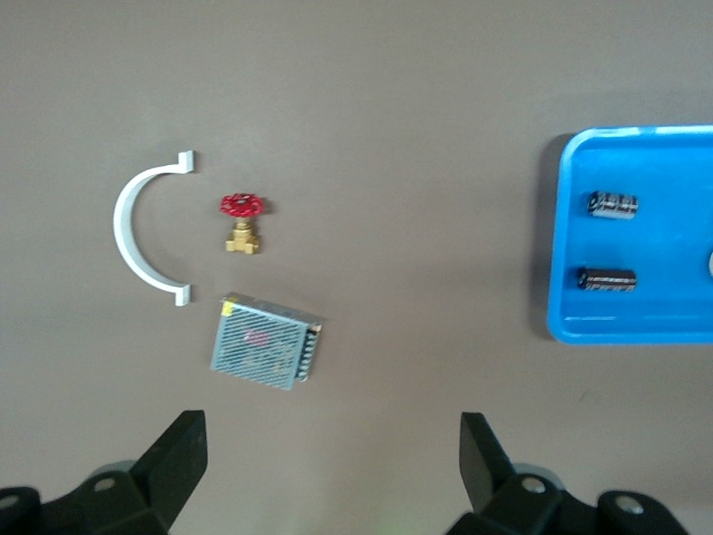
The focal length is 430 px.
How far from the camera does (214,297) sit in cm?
58.8

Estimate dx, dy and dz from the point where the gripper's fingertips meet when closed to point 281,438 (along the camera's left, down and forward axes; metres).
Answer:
(0.106, 0.183, 0.471)

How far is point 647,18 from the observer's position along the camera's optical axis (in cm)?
48.7

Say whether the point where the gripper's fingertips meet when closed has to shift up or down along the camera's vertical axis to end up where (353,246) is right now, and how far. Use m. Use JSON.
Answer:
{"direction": "up", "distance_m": 0.095}

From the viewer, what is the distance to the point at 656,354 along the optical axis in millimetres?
580

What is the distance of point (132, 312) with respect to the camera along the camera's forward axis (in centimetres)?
59.9

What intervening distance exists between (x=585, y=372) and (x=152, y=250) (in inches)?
24.12

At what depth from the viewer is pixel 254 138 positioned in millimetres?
536

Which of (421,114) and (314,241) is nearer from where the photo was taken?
(421,114)

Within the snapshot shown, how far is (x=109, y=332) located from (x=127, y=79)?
0.339 meters

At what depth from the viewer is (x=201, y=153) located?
0.543 m

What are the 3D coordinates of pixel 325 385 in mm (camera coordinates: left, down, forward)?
(48, 160, 612)

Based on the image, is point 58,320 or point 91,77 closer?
point 91,77

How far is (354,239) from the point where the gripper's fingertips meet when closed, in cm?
41.0

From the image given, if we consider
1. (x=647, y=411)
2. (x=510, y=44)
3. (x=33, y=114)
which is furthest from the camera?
(x=647, y=411)

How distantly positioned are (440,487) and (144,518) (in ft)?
2.110

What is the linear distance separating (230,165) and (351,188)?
0.157m

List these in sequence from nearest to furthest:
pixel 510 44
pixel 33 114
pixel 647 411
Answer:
pixel 510 44
pixel 33 114
pixel 647 411

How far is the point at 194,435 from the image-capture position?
0.463 ft

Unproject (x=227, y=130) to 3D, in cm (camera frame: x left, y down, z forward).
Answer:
(16.5, -17.6, 53.5)

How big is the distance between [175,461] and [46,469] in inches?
29.00

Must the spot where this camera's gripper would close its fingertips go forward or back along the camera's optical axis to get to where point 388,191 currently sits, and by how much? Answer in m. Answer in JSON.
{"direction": "forward", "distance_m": 0.380}

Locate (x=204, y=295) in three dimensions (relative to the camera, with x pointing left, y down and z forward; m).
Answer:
(0.212, 0.032, 0.588)

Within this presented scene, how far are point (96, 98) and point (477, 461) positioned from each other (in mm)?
609

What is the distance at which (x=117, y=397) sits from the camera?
631 millimetres

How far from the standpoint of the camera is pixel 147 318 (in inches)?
23.60
